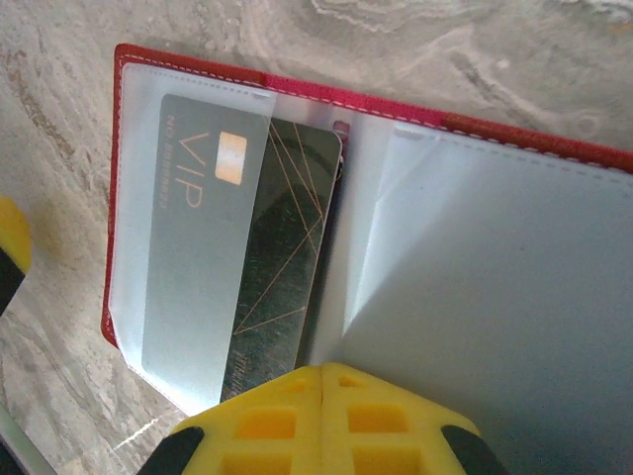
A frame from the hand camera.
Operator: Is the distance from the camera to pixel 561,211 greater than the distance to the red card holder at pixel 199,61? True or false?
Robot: False.
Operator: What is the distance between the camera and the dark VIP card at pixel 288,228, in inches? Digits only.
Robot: 4
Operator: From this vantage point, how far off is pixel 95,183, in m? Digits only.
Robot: 0.15
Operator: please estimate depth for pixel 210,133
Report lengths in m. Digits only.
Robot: 0.10
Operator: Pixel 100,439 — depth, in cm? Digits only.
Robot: 18
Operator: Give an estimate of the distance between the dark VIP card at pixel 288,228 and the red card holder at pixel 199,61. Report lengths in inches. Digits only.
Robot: 2
